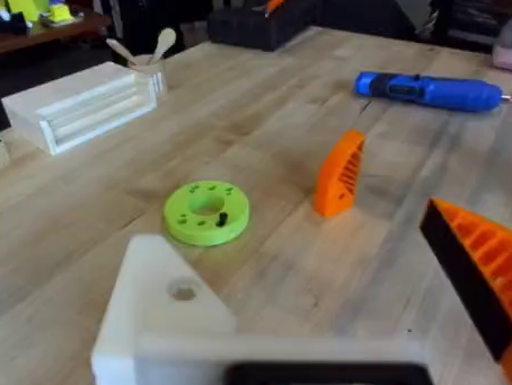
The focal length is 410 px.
**Which one is deeper in the image, the screwdriver at (427, 90) or the lime-green disc at (205, 213)?**
I think the screwdriver.

**What would a ruler say the screwdriver at (427, 90) is, lengthwise (inches)?**
close to 9in

**Give the depth of the holder at (151, 73) relative to the camera. Measure in inches.**
Approximately 26in.

**how far away is the holder at (151, 73) from the screwdriver at (427, 90)
Measure in inches.**
Close to 17in.

